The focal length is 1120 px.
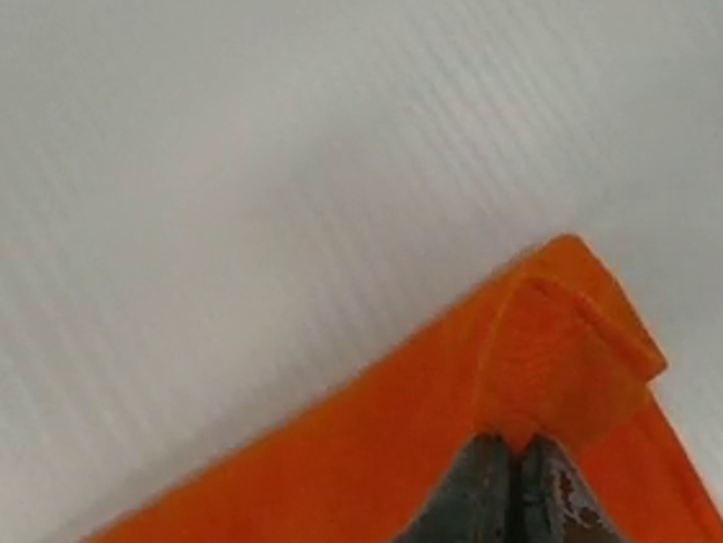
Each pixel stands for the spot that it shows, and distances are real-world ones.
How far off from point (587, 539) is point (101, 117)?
15.5 centimetres

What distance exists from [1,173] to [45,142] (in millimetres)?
10

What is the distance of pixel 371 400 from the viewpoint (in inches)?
8.79

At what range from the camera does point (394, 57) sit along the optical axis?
0.748 feet

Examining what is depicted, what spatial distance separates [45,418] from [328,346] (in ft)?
0.185

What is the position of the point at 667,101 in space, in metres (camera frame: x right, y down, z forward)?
(0.064, -0.036, 0.229)

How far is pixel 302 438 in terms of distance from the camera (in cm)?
22.3

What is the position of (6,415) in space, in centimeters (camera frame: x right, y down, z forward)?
(-6.8, 2.8, 22.9)

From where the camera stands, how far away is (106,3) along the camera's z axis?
0.228 m

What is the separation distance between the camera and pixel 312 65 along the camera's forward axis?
22.8 cm

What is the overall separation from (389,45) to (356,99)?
13 millimetres

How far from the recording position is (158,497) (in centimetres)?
22.9

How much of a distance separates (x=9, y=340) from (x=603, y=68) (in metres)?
0.130

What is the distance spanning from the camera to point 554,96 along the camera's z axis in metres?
0.228

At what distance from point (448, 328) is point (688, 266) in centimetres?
5.3

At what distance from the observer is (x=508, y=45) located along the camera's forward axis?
0.748ft

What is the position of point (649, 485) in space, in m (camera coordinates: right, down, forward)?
(0.060, 0.044, 0.226)

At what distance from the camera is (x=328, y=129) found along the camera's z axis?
228mm
